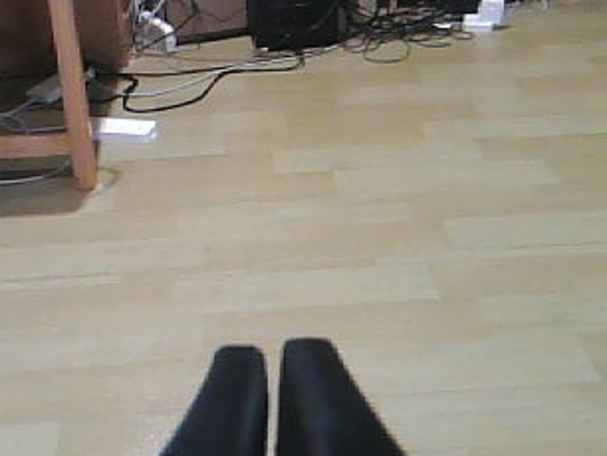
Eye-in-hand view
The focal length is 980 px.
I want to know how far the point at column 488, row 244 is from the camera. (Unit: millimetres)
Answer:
About 1913 mm.
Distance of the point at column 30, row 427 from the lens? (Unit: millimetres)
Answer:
About 1485 mm.
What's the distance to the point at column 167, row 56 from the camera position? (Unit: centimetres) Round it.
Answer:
About 289 cm.
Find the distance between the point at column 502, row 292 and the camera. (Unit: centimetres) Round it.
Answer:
About 177 cm.
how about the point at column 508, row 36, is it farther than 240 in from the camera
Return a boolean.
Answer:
False
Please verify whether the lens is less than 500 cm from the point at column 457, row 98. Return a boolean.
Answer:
True
